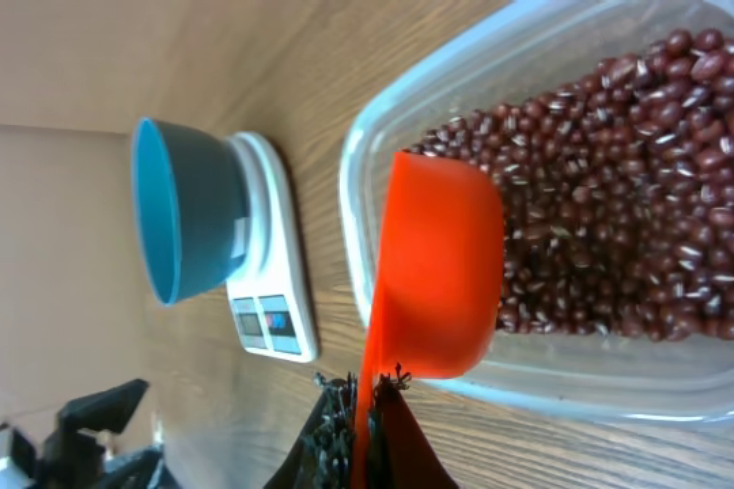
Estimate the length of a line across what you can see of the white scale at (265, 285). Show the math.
Actual size ≈ 21.2 cm
Opposite edges: (240, 134), (279, 357)
Apparent size = √((279 − 240)² + (357 − 134)²) = 226 px
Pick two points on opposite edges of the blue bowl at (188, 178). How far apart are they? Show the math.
Actual size ≈ 13.7 cm
Opposite edges: (181, 126), (202, 290)
Apparent size = √((202 − 181)² + (290 − 126)²) = 165 px
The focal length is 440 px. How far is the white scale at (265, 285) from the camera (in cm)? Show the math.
Distance = focal length × actual size / apparent size = 440 × 21.2 / 226 = 41.3 cm
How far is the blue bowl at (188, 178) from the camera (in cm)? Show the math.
Distance = focal length × actual size / apparent size = 440 × 13.7 / 165 = 36.5 cm
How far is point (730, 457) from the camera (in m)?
0.154
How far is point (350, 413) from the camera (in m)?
0.075
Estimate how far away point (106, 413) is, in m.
0.466
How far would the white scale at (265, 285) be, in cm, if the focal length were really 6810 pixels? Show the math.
Distance = focal length × actual size / apparent size = 6810 × 21.2 / 226 = 638.8 cm
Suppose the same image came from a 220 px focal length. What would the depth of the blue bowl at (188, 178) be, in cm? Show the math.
Distance = focal length × actual size / apparent size = 220 × 13.7 / 165 = 18.3 cm
